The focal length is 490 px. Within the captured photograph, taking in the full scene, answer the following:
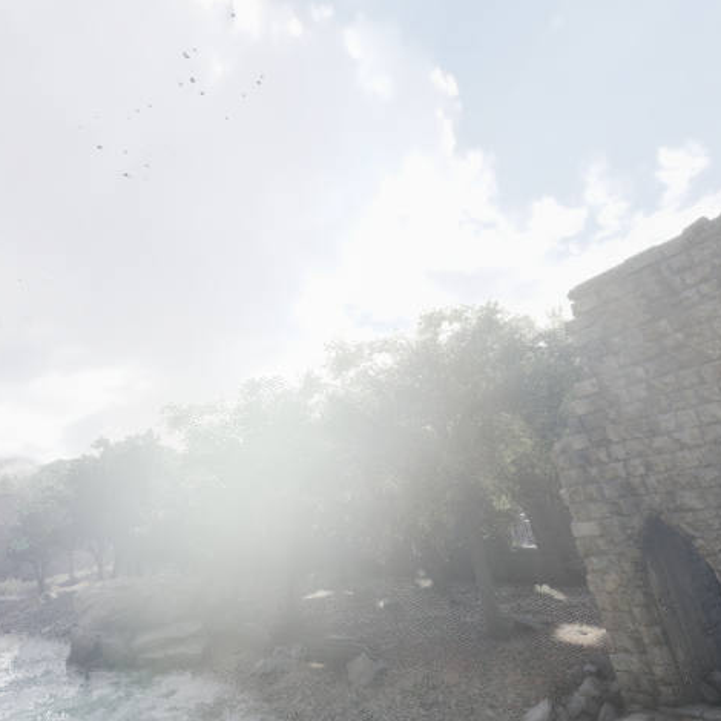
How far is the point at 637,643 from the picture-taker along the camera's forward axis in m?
12.0

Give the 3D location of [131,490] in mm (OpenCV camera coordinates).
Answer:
(-18238, 10261, 37078)

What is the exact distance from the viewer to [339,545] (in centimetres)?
3461

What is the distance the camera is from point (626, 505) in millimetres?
12363

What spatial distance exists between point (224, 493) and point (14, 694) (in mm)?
13905

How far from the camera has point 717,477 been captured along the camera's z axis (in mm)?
11071

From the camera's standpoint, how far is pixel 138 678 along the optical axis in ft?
70.5

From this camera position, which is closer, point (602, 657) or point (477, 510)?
point (602, 657)

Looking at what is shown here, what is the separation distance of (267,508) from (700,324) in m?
15.2

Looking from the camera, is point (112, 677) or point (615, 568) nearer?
point (615, 568)

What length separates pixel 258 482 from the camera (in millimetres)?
23045

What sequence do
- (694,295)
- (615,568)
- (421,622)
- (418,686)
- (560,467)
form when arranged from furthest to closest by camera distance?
(421,622)
(418,686)
(560,467)
(615,568)
(694,295)

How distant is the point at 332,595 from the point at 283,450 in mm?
11595

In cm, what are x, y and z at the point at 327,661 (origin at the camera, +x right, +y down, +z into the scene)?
(-138, 1143, 1871)

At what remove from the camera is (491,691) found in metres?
14.7

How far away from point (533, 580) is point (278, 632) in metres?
14.7

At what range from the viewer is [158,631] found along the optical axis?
23.9 metres

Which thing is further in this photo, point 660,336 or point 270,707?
point 270,707

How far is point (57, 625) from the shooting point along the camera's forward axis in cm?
3117

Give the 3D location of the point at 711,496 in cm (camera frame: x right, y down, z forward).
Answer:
(721, 284, 1113)

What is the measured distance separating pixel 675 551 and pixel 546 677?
5.38 metres

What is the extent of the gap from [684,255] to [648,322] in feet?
5.37

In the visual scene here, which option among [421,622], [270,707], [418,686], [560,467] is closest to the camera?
[560,467]
